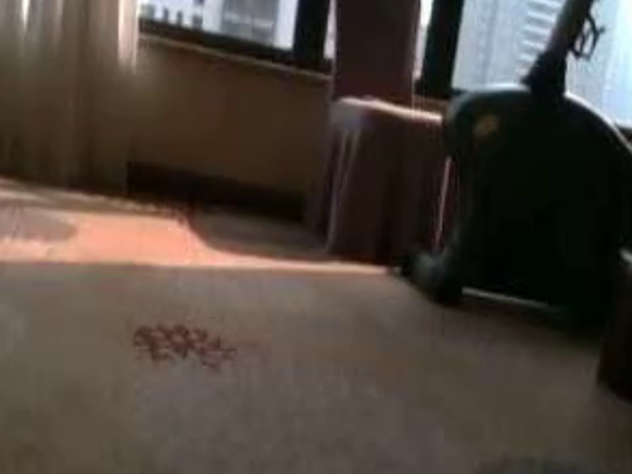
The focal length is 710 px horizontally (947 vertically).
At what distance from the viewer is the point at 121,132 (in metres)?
2.780

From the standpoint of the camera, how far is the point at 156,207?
2.585 meters

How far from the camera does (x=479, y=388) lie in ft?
4.982

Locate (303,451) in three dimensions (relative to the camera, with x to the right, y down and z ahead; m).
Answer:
(-0.023, 0.249, 1.077)

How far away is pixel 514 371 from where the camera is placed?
1680 millimetres

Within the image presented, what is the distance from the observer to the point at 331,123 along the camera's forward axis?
2.796 m

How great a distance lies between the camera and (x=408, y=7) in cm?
297.6

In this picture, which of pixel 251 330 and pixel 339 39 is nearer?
pixel 251 330

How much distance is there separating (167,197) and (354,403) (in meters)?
1.797

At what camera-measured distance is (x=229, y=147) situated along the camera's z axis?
2.942 meters

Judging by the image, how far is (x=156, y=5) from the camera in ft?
9.680

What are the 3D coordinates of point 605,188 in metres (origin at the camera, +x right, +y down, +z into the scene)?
(0.935, -0.117, 2.337)

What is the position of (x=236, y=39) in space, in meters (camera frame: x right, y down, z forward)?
(-0.344, -0.621, 2.953)

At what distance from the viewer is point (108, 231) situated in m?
2.107

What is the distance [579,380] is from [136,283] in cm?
109.0

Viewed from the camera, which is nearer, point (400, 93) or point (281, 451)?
point (281, 451)

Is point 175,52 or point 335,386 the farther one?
point 175,52

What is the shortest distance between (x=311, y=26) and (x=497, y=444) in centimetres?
210.1

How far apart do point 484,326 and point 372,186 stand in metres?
0.658

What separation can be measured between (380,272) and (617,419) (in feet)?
3.243

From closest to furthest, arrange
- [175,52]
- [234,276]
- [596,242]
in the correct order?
[234,276] → [596,242] → [175,52]

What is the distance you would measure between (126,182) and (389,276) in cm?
116.8

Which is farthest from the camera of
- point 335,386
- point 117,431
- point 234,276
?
point 234,276
